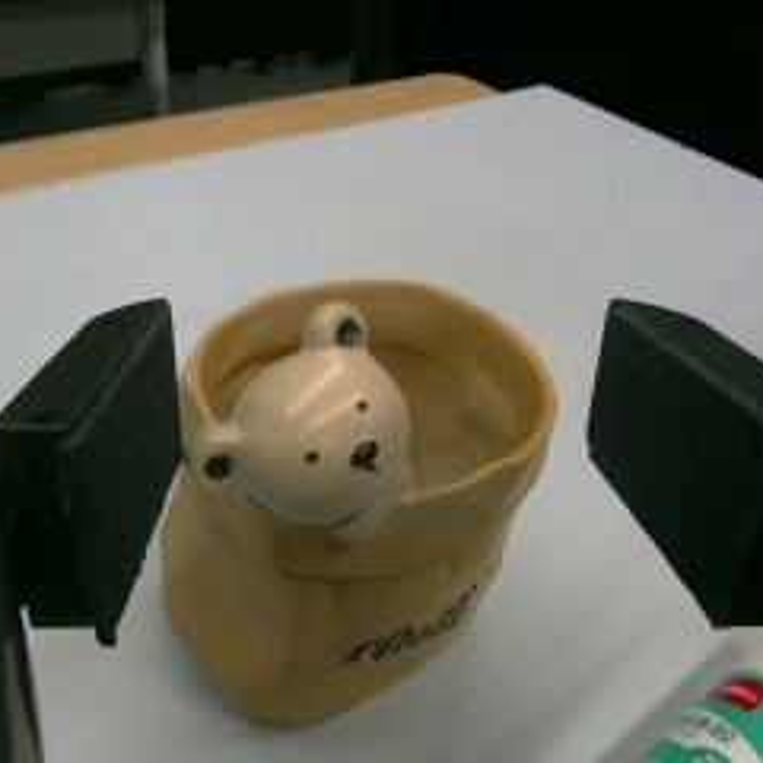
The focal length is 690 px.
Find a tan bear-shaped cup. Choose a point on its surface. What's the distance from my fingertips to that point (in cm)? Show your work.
Where the fingertips would meet: pixel (367, 352), depth ≈ 10.8 cm
Tan bear-shaped cup: pixel (373, 398), depth ≈ 10.3 cm
Forward = object depth − fingertip depth = 10.3 − 10.8 = -0.5 cm
Right of the fingertips ≈ 0.1 cm
Down from the fingertips ≈ 0.7 cm
Distance = √(forward² + right² + down²) = √((-0.5)² + 0.1² + 0.7²) = 0.9 cm
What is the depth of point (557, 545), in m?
0.21
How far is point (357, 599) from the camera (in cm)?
13.3
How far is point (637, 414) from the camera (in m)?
0.10
